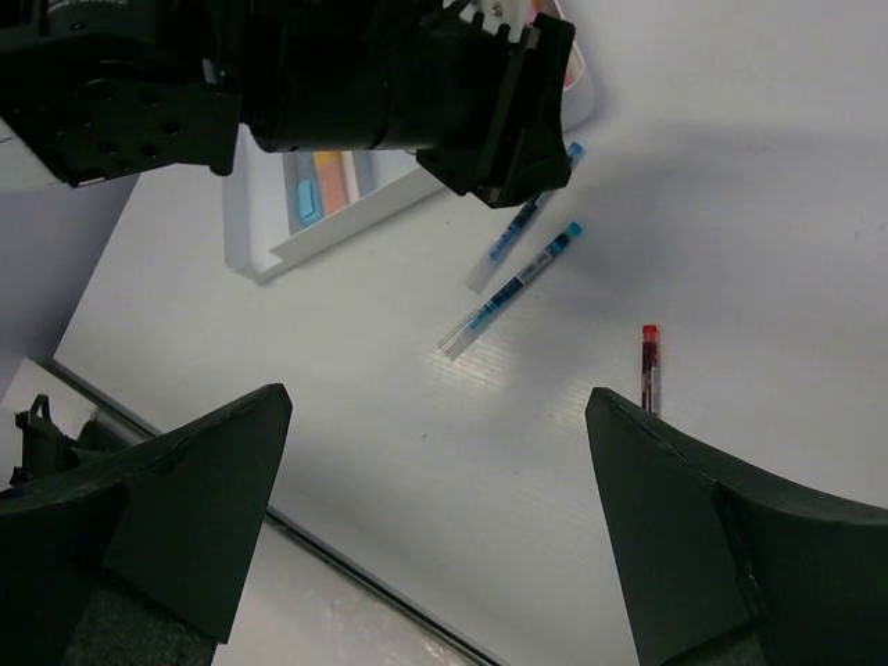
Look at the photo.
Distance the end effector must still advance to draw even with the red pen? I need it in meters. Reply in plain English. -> The approach-axis offset between the TCP and the red pen is 0.148 m.
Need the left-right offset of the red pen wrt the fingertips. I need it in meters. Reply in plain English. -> Compared with the fingertips, the red pen sits off to the side by 0.131 m to the right.
